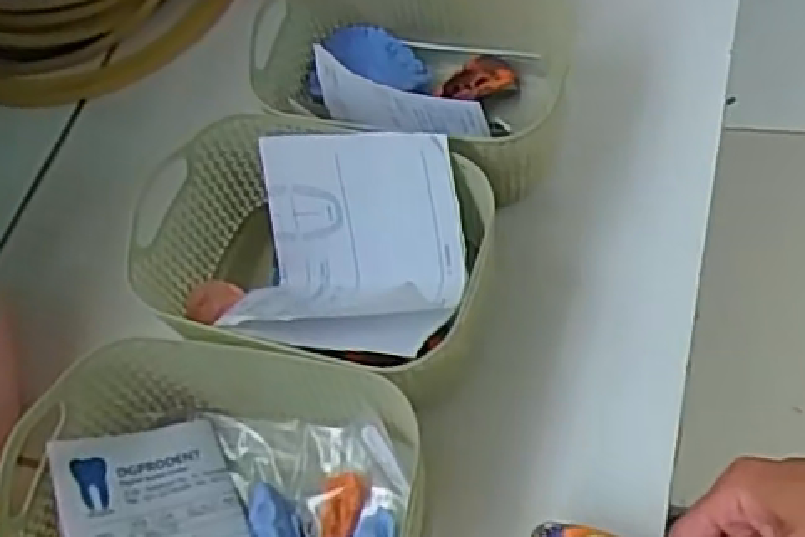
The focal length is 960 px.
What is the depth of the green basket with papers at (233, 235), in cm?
48.5
